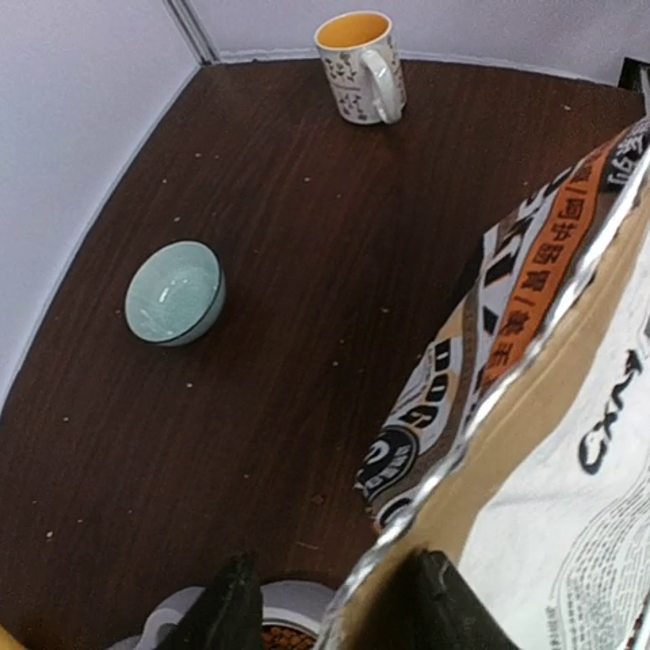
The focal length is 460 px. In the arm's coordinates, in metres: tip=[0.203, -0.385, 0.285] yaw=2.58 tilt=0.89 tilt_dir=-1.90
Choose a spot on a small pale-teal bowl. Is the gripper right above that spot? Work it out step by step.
Small pale-teal bowl: at (176, 294)
Going straight down, the gripper lands at: (427, 545)
Offset right in the picture ≈ -0.238 m
Offset up in the picture ≈ 0.241 m
Picture right, in the arm's axes = (cos(yaw), sin(yaw)) = (cos(2.58), sin(2.58)) = (-0.846, 0.533)
Picture up, in the arm's axes = (-sin(yaw), cos(yaw)) = (-0.533, -0.846)
Move = offset right × picture right + offset up × picture up = -0.238 × (-0.846, 0.533) + 0.241 × (-0.533, -0.846) = (0.073, -0.331) m
Goal = tip + move = (0.203, -0.385) + (0.073, -0.331) = (0.276, -0.716) m
Distance to move = √(0.073² + (-0.331)²) = 0.339 m
Lined up (within 0.02 m)? 0.339 ≥ 0.02, so no
